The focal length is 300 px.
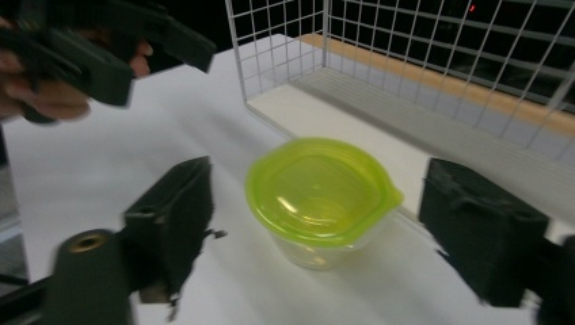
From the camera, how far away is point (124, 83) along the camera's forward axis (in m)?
0.141

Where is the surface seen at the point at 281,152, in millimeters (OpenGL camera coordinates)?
(-5, 8, -244)

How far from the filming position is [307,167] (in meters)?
0.239

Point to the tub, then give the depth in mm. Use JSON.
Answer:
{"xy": [319, 190], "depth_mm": 221}

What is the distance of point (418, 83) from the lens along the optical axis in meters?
0.407

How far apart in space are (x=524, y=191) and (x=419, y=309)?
0.496ft

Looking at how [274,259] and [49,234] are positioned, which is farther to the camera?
[49,234]

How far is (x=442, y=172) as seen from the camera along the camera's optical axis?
0.085 metres

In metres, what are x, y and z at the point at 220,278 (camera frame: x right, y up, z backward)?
(-0.052, -0.090, -0.229)

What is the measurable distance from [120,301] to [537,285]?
8.6 cm

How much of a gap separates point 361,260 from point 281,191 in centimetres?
8.7

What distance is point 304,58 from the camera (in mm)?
512

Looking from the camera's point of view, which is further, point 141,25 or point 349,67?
point 349,67

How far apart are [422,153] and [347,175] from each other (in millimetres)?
121

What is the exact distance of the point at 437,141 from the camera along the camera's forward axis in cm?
31.8

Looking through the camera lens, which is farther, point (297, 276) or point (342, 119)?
point (342, 119)

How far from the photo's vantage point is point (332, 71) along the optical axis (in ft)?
1.496

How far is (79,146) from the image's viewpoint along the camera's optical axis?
0.366m
